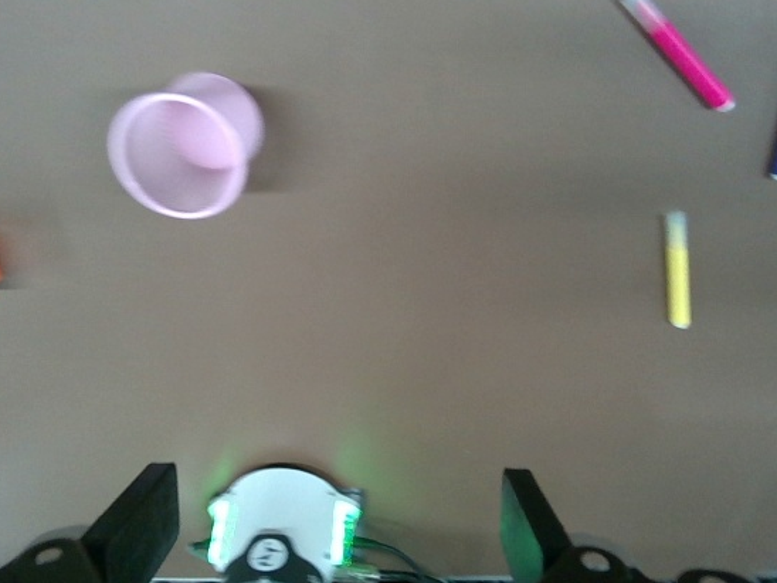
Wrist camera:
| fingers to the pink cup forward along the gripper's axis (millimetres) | 317 |
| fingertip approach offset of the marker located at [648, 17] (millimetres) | 279 |
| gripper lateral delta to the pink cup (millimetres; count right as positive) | -153 |
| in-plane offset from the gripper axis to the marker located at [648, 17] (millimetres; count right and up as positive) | (222, 252) |
